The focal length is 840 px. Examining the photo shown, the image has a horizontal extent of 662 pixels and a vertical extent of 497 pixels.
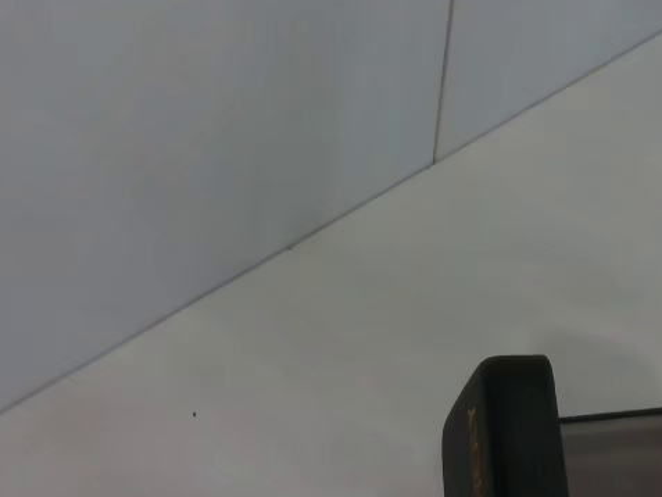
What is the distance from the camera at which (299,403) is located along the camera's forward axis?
50.9 centimetres

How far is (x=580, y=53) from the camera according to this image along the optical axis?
72.5 centimetres

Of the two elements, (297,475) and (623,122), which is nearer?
(297,475)

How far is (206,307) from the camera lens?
0.57 metres

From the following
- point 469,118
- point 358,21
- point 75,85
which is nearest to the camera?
point 75,85

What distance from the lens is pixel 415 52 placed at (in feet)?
1.88

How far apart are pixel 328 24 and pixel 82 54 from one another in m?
0.16

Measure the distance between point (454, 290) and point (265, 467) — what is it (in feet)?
0.57

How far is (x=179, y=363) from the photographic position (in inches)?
21.15

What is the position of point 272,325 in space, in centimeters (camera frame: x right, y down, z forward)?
(-3.8, 5.1, 55.4)

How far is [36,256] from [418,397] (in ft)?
0.76

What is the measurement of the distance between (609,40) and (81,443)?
0.55 m

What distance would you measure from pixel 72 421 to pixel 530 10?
43.7 cm

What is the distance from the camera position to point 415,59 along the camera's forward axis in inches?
22.68

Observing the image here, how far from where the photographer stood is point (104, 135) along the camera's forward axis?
0.44 meters

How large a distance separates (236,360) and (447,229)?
18.0 cm

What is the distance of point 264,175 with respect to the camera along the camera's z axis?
53.9 cm

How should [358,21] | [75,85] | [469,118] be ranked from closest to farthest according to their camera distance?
[75,85]
[358,21]
[469,118]

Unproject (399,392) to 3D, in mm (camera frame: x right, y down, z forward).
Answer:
(41, 87, 509)

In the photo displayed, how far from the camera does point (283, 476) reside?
47.4 cm

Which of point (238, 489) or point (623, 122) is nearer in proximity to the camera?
point (238, 489)

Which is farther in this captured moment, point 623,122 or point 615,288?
point 623,122

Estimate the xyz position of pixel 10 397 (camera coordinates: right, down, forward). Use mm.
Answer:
(-190, 89, 504)
